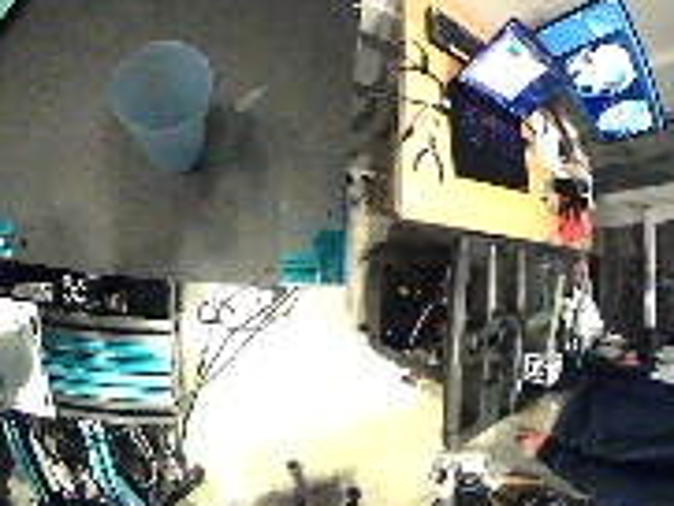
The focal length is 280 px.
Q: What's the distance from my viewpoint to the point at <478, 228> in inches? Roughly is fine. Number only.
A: 27
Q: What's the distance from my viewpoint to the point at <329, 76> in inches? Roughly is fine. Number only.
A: 18
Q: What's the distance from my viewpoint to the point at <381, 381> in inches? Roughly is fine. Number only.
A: 61
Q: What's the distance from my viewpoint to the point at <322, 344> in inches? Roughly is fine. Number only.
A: 55
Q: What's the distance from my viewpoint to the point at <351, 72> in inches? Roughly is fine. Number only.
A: 19
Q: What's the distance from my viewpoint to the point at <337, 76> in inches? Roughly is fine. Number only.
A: 18
